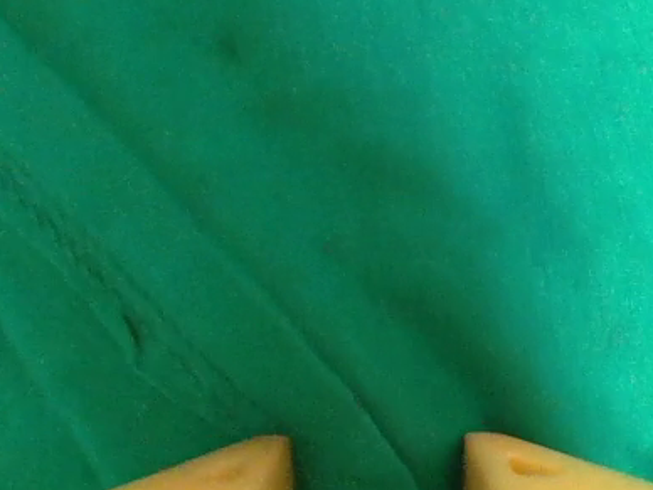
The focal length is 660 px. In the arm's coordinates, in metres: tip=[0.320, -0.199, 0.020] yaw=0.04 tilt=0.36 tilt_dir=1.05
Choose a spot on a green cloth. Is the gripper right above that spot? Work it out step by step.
Green cloth: at (372, 138)
Where the gripper would land: (378, 463)
Error right in the picture ≈ 0.000 m
Error up in the picture ≈ 0.046 m
Picture right, in the arm's axes = (cos(yaw), sin(yaw)) = (cos(0.04), sin(0.04)) = (0.999, 0.040)
Picture up, in the arm's axes = (-sin(yaw), cos(yaw)) = (-0.040, 0.999)
Move = error right × picture right + error up × picture up = 0.000 × (0.999, 0.040) + 0.046 × (-0.040, 0.999) = (-0.002, 0.046) m
Goal = tip + move = (0.320, -0.199) + (-0.002, 0.046) = (0.318, -0.153) m
Length of the move = √((-0.002)² + 0.046²) = 0.046 m
Lined up (within 0.02 m)? 0.046 ≥ 0.02, so no
